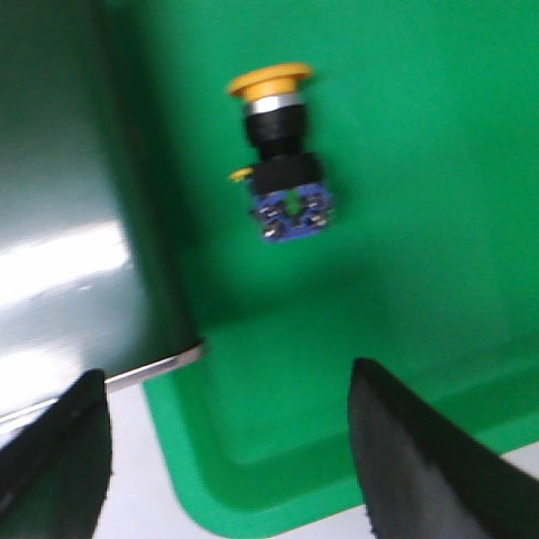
To get the tool pointing straight at the button seen at <282, 161>, which way do I go and by how much? -> Right: 0.021 m, then up: 0.024 m.
you're the gripper. is the green tray seen at <409, 372> less than 0.1 m from your fingertips? True or false? -> False.
how far till the fingertips are even with the button seen at <282, 161> -> Approximately 0.147 m.
